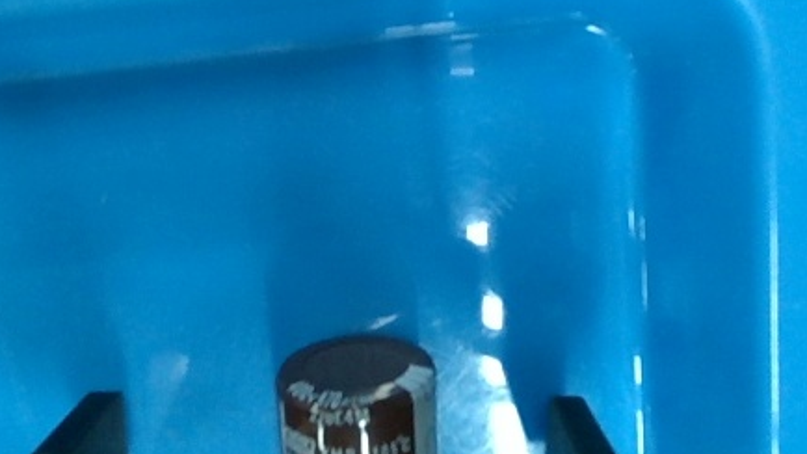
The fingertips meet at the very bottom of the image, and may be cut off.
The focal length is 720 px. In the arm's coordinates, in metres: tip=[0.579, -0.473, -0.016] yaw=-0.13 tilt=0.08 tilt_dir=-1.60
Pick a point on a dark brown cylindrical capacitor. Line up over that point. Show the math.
Dark brown cylindrical capacitor: pixel (357, 395)
Where the gripper would land: (336, 435)
Offset right in the image ≈ 0.006 m
Offset up in the image ≈ 0.028 m
Image right, in the arm's axes = (cos(yaw), sin(yaw)) = (cos(-0.13), sin(-0.13)) = (0.992, -0.130)
Image up, in the arm's axes = (-sin(yaw), cos(yaw)) = (0.130, 0.992)
Move = offset right × image right + offset up × image up = 0.006 × (0.992, -0.130) + 0.028 × (0.130, 0.992) = (0.010, 0.027) m
New position = tip + move = (0.579, -0.473) + (0.010, 0.027) = (0.589, -0.446) m
Length of the move = √(0.010² + 0.027²) = 0.029 m
Already lined up (within 0.02 m)? 0.029 ≥ 0.02, so no
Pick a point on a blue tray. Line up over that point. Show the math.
Blue tray: pixel (506, 116)
Where the gripper would land: (336, 435)
Offset right in the image ≈ 0.036 m
Offset up in the image ≈ 0.073 m
Image right, in the arm's axes = (cos(yaw), sin(yaw)) = (cos(-0.13), sin(-0.13)) = (0.992, -0.130)
Image up, in the arm's axes = (-sin(yaw), cos(yaw)) = (0.130, 0.992)
Move = offset right × image right + offset up × image up = 0.036 × (0.992, -0.130) + 0.073 × (0.130, 0.992) = (0.045, 0.068) m
New position = tip + move = (0.579, -0.473) + (0.045, 0.068) = (0.624, -0.405) m
Length of the move = √(0.045² + 0.068²) = 0.082 m
Already lined up (within 0.02 m)? 0.082 ≥ 0.02, so no
